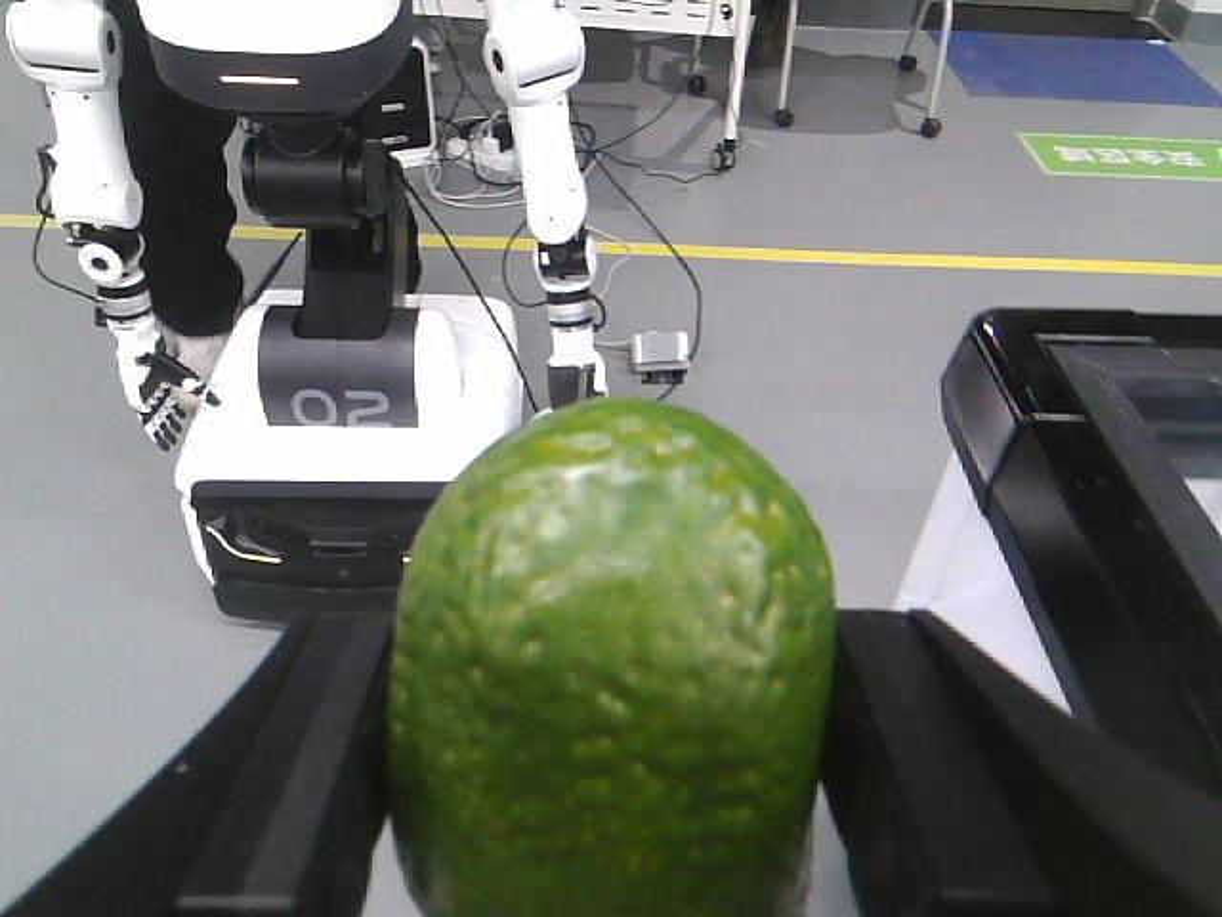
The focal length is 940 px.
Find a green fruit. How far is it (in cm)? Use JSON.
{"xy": [613, 671], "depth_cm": 9.3}
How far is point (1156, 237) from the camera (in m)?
2.478
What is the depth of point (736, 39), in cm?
247.9
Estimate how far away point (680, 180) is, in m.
2.642
